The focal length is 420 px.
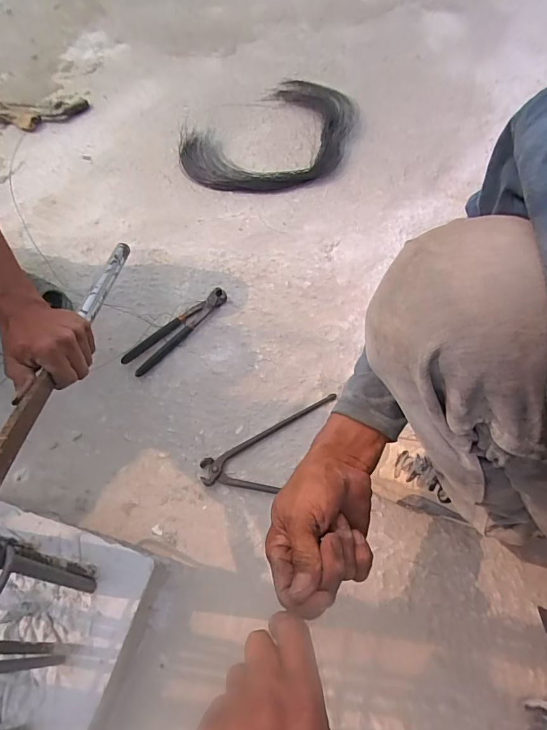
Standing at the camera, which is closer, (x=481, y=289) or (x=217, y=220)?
(x=481, y=289)

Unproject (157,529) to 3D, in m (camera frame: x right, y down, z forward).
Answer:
(-0.162, 0.229, 0.587)

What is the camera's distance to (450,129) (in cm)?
112.2

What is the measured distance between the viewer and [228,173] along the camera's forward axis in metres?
1.034

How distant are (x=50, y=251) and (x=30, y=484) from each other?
0.537 metres

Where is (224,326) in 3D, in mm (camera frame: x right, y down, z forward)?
(-91, -71, 783)

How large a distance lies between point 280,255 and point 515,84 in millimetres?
1008

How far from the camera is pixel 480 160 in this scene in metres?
1.074

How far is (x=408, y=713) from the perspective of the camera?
47.1 centimetres

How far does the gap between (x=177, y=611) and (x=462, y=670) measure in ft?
1.134

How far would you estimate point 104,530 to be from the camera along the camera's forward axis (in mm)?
587

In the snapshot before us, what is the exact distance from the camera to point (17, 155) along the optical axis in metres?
1.132

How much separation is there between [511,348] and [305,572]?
0.749 ft

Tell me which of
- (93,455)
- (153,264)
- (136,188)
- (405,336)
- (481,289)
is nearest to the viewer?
(481,289)

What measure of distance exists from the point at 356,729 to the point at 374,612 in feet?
0.380

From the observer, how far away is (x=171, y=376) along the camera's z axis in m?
0.720

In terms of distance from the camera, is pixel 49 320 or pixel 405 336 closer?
pixel 405 336

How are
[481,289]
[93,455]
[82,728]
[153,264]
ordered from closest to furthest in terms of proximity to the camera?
[481,289], [82,728], [93,455], [153,264]

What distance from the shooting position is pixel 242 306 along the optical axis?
2.638 feet

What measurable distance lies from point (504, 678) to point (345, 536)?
0.326m

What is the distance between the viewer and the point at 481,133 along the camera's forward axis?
1.116 meters

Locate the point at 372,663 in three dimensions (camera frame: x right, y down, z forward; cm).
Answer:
(11.6, 35.2, 49.6)

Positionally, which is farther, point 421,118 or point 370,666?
point 421,118
